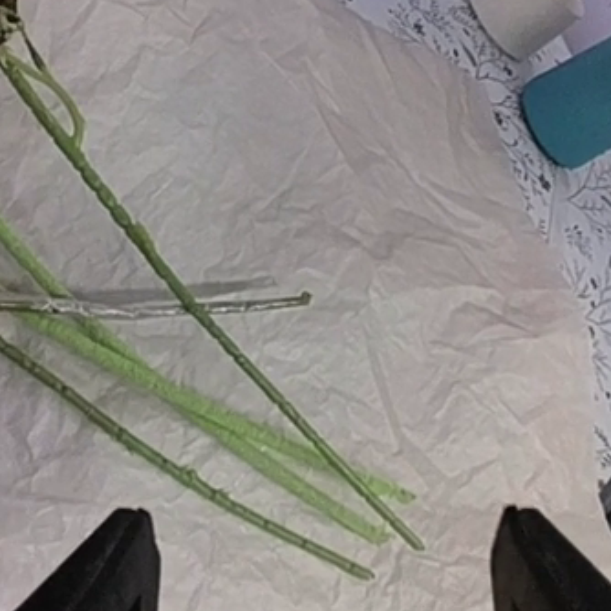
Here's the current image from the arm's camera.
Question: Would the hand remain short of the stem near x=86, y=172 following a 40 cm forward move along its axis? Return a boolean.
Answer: false

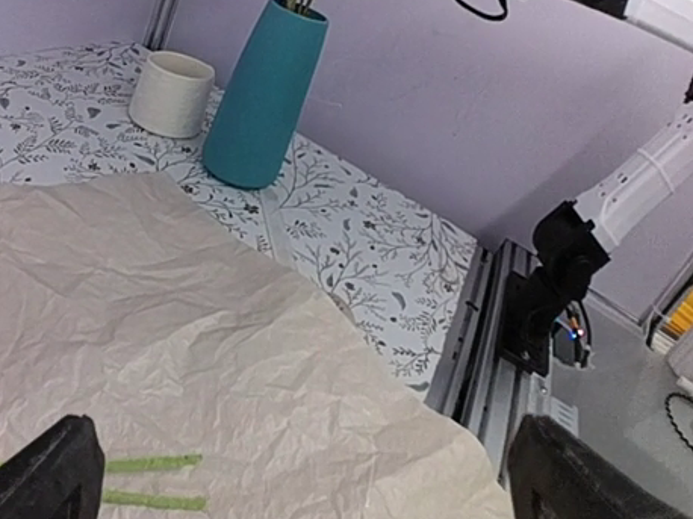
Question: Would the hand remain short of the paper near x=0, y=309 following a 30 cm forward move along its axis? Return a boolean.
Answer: false

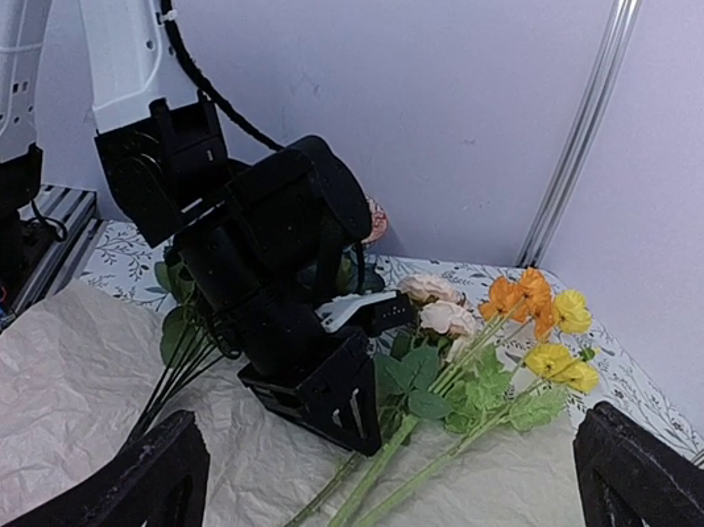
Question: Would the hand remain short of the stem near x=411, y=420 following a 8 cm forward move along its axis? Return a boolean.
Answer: true

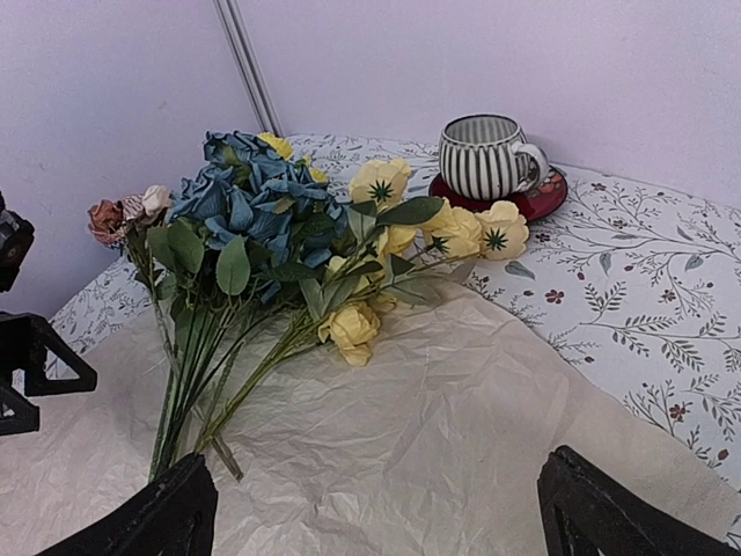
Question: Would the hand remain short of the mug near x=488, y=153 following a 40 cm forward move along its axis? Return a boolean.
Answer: false

